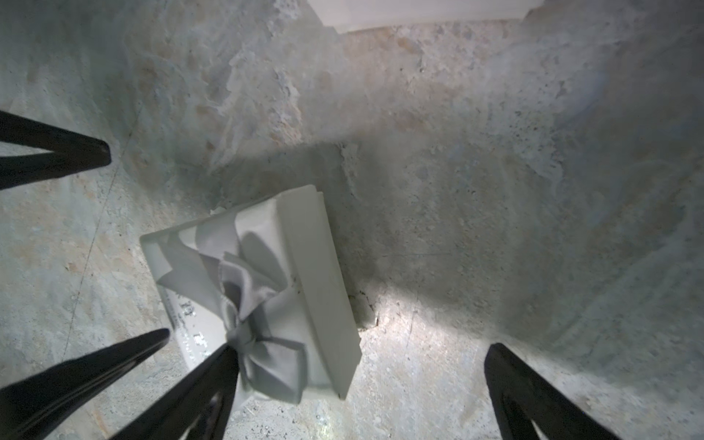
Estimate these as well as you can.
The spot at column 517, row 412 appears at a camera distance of 82mm.
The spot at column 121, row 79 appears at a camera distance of 143mm.
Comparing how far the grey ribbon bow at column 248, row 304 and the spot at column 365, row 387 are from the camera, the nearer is the grey ribbon bow at column 248, row 304.
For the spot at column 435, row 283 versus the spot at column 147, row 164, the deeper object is the spot at column 147, row 164.
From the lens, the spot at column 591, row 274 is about 97mm away.
